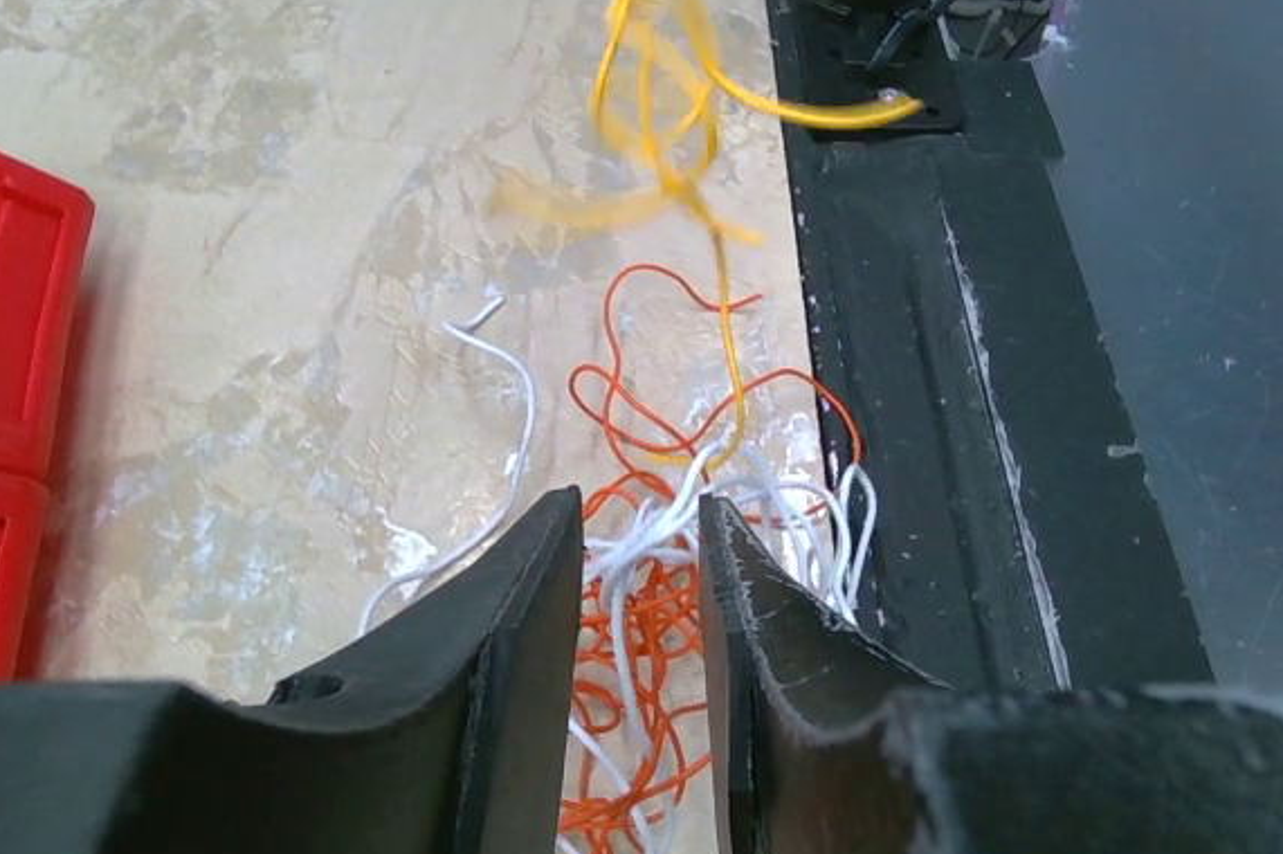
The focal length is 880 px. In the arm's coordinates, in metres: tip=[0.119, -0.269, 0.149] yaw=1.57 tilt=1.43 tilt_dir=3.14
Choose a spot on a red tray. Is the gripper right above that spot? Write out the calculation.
Red tray: pixel (21, 221)
Spot straight below the gripper: (653, 704)
Error right in the image ≈ -0.222 m
Error up in the image ≈ 0.152 m
Image right, in the arm's axes = (cos(yaw), sin(yaw)) = (cos(1.57), sin(1.57)) = (0.001, 1.000)
Image up, in the arm's axes = (-sin(yaw), cos(yaw)) = (-1.000, 0.001)
Move = error right * image right + error up * image up = -0.222 * (0.001, 1.000) + 0.152 * (-1.000, 0.001) = (-0.152, -0.222) m
Target = tip + move = (0.119, -0.269) + (-0.152, -0.222) = (-0.033, -0.491) m
Distance to move = sqrt((-0.152)^2 + (-0.222)^2) = 0.269 m
Lined up (within 0.02 m)? 0.269 >= 0.02, so no
